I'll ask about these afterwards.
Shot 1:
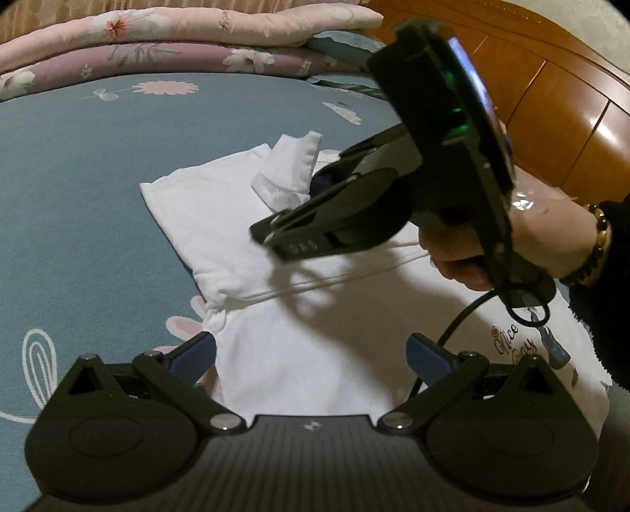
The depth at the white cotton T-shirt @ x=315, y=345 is 7.0 in.
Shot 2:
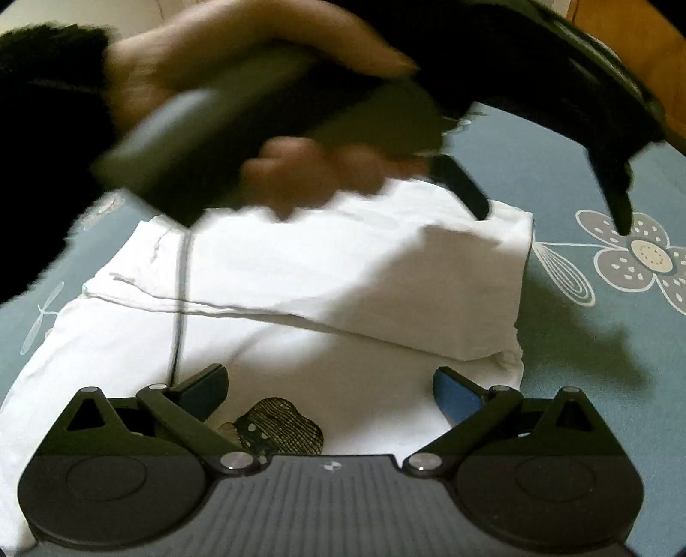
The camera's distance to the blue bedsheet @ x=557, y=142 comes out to 13.7 in.
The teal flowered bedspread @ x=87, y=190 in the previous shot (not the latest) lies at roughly 8.6 in from the camera.
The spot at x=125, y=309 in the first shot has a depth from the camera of 6.2 in.
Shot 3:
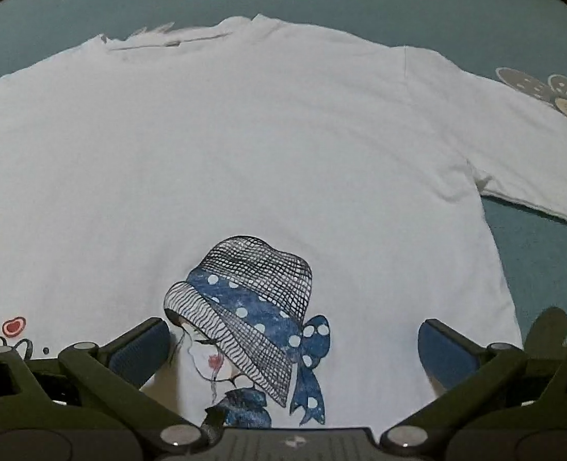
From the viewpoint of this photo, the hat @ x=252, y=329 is 5.8 in away.
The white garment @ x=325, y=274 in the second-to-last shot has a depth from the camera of 8.8 in.
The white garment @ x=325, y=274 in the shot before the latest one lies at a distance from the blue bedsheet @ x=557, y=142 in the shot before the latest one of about 16.5 in.
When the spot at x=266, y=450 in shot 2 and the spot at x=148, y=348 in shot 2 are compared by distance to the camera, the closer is the spot at x=266, y=450 in shot 2.
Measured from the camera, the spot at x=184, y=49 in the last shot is 12.4 in away.
